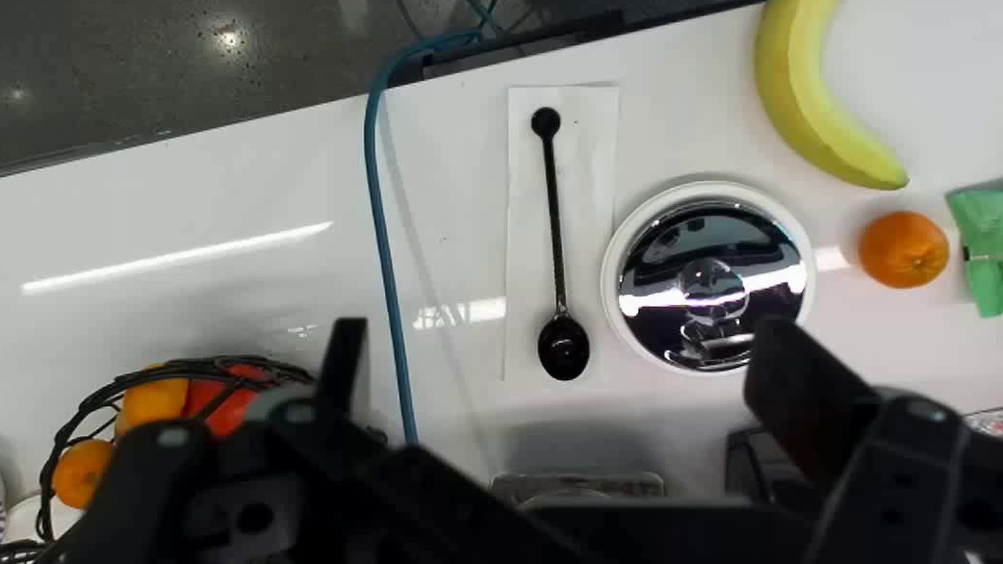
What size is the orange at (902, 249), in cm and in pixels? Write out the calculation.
Real size ≈ 5.2 cm
Opposite edges: (900, 212), (905, 289)
Size in the image = √((905 - 900)² + (289 - 212)²) = 77 px
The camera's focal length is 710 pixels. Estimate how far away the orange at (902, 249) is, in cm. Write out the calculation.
Depth = focal length × real size / size in the image = 710 × 5.2 / 77 = 47.9 cm
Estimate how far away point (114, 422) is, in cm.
63.3
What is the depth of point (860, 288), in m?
0.513
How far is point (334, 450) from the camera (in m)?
0.105
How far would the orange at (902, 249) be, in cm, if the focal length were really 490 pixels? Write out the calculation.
Depth = focal length × real size / size in the image = 490 × 5.2 / 77 = 33.1 cm
